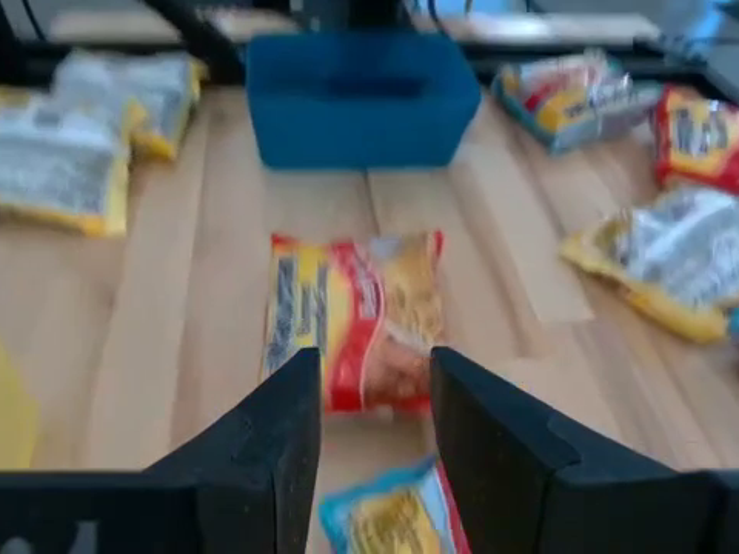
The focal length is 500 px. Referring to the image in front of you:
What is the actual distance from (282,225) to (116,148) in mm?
140

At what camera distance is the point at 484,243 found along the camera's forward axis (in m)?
0.38

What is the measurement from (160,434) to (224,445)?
8.96 inches

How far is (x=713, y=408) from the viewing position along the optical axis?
0.31 meters

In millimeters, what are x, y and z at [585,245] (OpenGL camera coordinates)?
(155, 23, -369)

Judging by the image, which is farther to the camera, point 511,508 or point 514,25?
point 514,25

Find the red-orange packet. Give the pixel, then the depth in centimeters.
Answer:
[356, 314], 27.0 centimeters

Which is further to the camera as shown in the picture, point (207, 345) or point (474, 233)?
point (474, 233)

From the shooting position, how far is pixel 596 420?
11.56 inches

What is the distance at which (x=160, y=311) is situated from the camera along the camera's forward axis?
12.31 inches

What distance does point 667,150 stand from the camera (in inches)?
16.82

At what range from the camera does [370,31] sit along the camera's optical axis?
0.47 m

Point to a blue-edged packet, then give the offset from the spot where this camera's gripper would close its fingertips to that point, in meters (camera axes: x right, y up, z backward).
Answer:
[382,516], offset (0.003, -0.084, -0.105)

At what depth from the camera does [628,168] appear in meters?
0.47

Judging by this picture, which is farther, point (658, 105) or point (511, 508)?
point (658, 105)

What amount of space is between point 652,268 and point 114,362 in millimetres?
347

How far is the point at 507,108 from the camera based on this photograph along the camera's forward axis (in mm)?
510

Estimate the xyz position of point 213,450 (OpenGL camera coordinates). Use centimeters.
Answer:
(-2.0, -2.2, -6.1)

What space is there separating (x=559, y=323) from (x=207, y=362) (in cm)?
22.8
